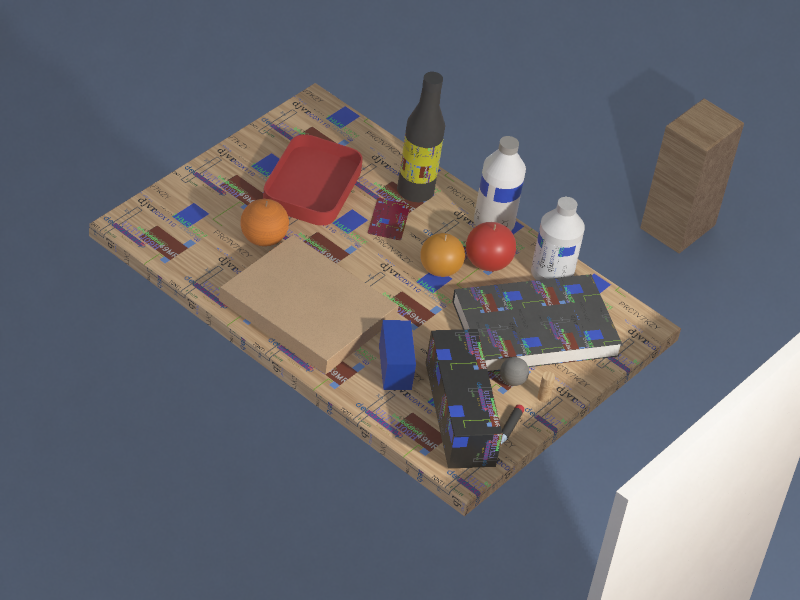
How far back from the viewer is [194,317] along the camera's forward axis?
15.812ft

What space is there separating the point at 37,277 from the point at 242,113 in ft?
2.266

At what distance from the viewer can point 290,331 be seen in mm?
3476

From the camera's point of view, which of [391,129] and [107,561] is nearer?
[107,561]

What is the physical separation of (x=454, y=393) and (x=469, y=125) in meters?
2.043

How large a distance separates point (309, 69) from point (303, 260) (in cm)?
189.2

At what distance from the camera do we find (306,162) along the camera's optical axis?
3.783 metres

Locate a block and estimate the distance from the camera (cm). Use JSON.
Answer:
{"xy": [397, 355], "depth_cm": 343.2}

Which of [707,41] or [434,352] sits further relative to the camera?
[707,41]

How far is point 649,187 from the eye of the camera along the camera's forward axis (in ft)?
17.258

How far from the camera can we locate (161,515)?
4.445 meters

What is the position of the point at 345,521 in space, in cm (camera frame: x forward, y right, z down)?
(448.5, -10.3, 42.0)

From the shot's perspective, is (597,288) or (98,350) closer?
(597,288)

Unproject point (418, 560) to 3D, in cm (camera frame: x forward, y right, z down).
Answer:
(443.8, 3.5, 48.8)

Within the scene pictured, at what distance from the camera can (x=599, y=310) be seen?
141.08 inches

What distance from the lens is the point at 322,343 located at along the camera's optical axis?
3.466 metres

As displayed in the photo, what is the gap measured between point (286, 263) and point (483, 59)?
80.15 inches

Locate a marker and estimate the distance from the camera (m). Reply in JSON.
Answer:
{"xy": [512, 422], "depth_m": 3.419}

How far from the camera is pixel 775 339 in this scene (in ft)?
16.287
